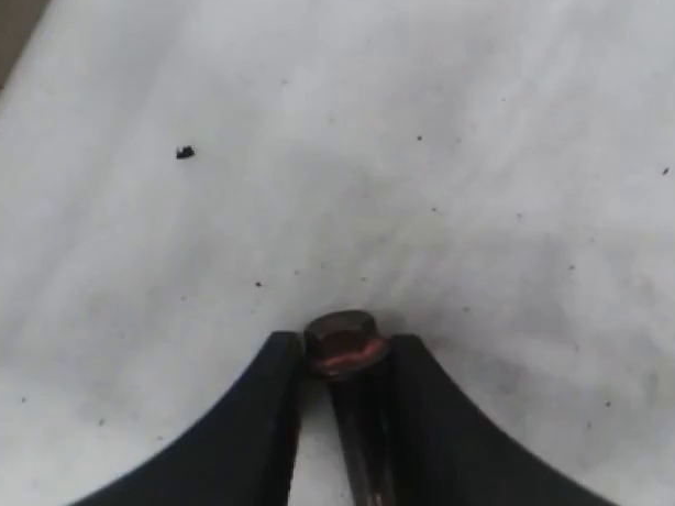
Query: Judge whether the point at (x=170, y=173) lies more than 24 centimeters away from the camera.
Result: no
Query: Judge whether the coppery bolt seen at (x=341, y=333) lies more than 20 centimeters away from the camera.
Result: no
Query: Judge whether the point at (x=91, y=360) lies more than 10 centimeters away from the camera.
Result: yes
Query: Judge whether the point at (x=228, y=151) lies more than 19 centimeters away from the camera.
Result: no
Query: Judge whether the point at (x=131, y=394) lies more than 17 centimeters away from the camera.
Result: no
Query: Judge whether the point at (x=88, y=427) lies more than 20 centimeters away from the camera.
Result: no
